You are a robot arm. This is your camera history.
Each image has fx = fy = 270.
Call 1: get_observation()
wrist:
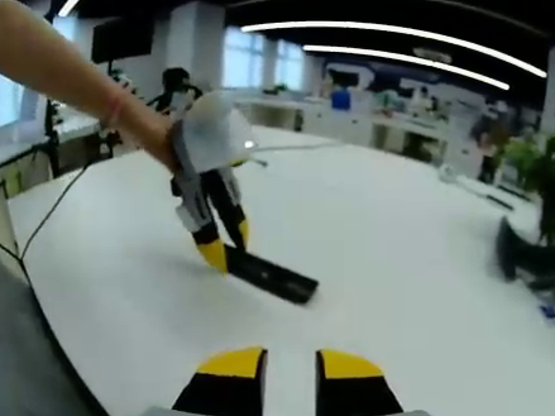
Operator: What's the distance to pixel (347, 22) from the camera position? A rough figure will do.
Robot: About 4.1m.
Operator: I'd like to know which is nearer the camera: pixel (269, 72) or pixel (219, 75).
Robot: Should be pixel (219, 75).
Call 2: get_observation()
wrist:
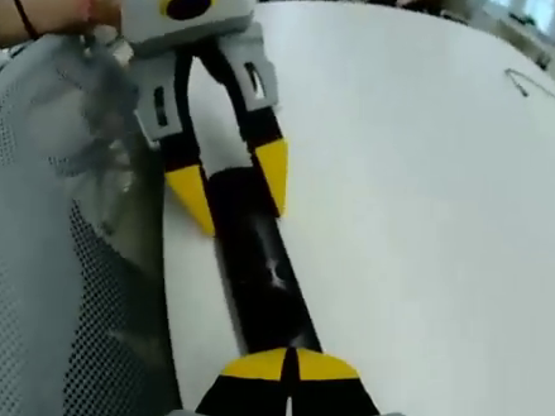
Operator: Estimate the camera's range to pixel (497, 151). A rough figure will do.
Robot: The camera is 0.2m from pixel (497, 151).
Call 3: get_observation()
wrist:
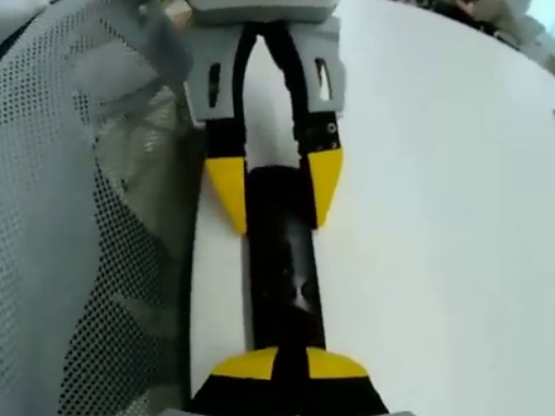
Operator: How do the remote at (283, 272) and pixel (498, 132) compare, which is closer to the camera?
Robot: The closer one is the remote at (283, 272).
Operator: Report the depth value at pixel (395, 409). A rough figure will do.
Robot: I'd say 0.1m.
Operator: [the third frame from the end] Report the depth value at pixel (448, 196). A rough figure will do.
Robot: Looks like 0.6m.
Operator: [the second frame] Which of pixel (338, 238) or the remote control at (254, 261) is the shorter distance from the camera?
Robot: I'd say the remote control at (254, 261).
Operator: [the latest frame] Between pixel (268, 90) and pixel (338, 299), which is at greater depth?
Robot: Looks like pixel (268, 90).
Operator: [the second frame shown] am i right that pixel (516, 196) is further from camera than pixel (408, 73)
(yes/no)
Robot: No
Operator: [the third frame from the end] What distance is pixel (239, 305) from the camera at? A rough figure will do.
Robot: Roughly 0.3m.
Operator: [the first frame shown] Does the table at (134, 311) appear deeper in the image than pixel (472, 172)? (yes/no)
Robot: No
